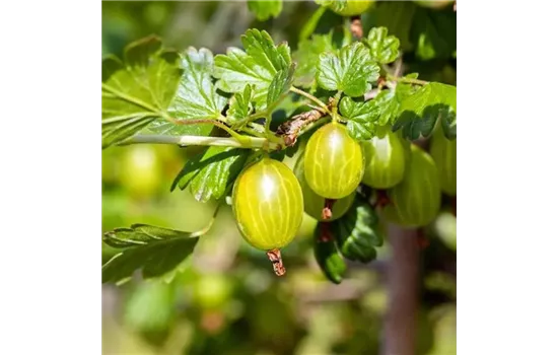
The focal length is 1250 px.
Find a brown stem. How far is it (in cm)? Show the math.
Location: (297, 125)
Endpoints: (278, 136), (322, 111)
Span in the image = sqrt((322 - 278)**2 + (136 - 111)**2) = 51 px
True span ~ 1.2 cm
Distance = focal length * true span / span in the image = 1250 * 1.2 / 51 = 29.4 cm
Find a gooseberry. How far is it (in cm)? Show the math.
Location: (268, 204)
Endpoints: (264, 157), (271, 250)
Span in the image = sqrt((271 - 264)**2 + (250 - 157)**2) = 93 px
True span ~ 2.1 cm
Distance = focal length * true span / span in the image = 1250 * 2.1 / 93 = 28.2 cm
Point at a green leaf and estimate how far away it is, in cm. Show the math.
Location: (137, 88)
Endpoints: (102, 148), (161, 44)
Span in the image = sqrt((161 - 102)**2 + (148 - 44)**2) = 120 px
True span ~ 2.9 cm
Distance = focal length * true span / span in the image = 1250 * 2.9 / 120 = 30.2 cm
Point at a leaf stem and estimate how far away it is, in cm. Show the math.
Location: (202, 141)
Endpoints: (121, 143), (281, 145)
Span in the image = sqrt((281 - 121)**2 + (145 - 143)**2) = 160 px
True span ~ 3.7 cm
Distance = focal length * true span / span in the image = 1250 * 3.7 / 160 = 28.9 cm
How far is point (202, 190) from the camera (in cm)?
30.3
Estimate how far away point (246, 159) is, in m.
0.30
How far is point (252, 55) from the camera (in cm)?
31.1
